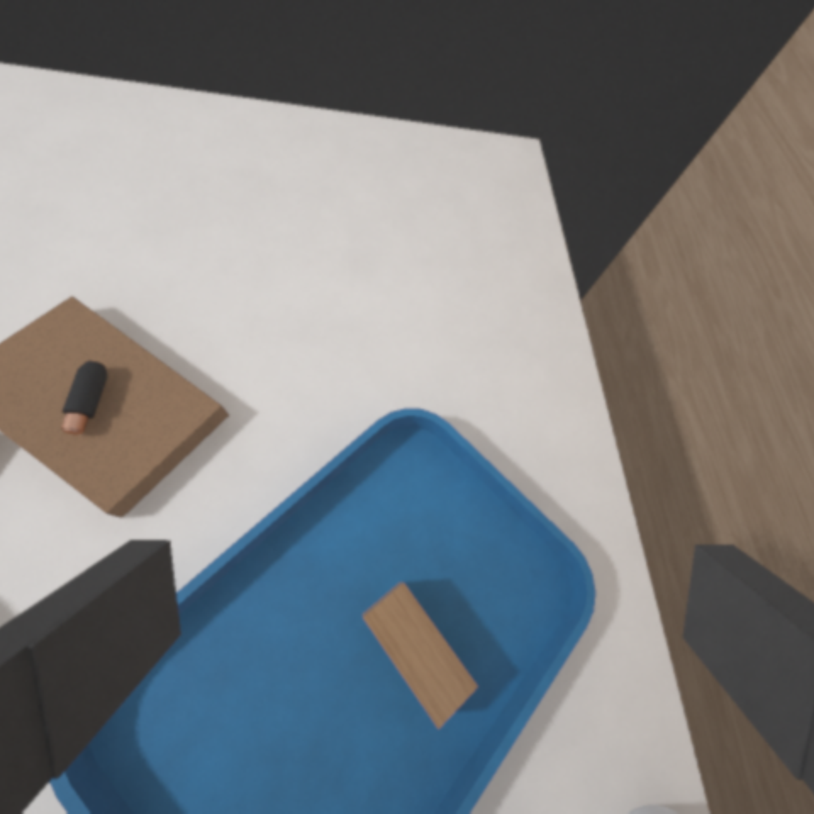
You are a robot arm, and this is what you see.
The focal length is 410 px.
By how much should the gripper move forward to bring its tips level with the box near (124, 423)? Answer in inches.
Approximately 8.8 inches.
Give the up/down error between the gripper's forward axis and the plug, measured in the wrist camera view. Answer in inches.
Up 0.3 inches.
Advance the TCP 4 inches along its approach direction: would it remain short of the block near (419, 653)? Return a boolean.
True
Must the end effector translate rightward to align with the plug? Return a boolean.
False
